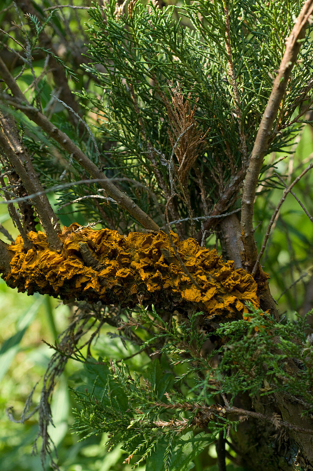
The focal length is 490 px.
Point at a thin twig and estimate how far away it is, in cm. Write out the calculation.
Location: (201, 216)
Opposite edges: (0, 203), (239, 209)
Span in pixels = √((239 - 0)² + (209 - 203)²) = 239 px
Physical span ≈ 19.0 cm
Depth = focal length · physical span / span in pixels = 490 · 19.0 / 239 = 39.0 cm
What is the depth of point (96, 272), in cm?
36.3
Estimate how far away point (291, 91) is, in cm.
36.7
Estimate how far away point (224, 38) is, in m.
0.37
